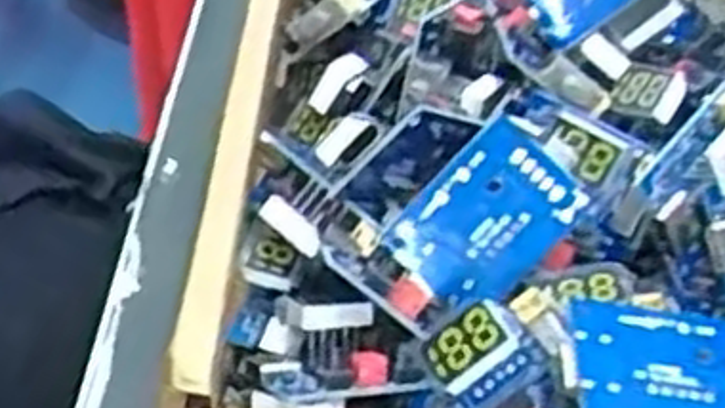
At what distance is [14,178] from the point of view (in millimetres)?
547

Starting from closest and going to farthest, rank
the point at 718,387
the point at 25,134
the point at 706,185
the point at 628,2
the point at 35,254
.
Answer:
1. the point at 718,387
2. the point at 706,185
3. the point at 628,2
4. the point at 35,254
5. the point at 25,134

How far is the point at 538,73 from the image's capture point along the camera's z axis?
224 mm

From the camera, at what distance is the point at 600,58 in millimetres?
233

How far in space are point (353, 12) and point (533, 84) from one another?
43 millimetres

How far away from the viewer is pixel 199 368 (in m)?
0.185

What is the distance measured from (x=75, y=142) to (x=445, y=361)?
1.320 feet

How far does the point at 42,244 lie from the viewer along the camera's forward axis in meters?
0.516

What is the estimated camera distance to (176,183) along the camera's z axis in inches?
10.81

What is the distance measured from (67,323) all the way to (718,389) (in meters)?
0.352

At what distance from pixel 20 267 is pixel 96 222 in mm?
42

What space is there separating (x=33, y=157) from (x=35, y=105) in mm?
32

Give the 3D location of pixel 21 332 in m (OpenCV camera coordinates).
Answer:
(-0.131, 0.050, 0.487)

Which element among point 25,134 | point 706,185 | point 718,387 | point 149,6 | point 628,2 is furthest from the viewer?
point 149,6

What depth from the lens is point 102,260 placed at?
0.522m

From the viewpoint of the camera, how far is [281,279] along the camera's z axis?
0.713 ft

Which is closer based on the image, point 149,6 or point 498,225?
point 498,225

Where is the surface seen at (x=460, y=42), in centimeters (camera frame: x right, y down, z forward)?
(1.7, -2.8, 22.9)

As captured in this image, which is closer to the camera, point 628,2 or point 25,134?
point 628,2

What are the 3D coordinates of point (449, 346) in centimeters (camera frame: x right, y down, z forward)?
(1.3, 2.1, 19.1)

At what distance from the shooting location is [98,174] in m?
0.554

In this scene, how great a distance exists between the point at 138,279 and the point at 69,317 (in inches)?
9.66

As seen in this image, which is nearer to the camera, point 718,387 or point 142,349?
point 718,387
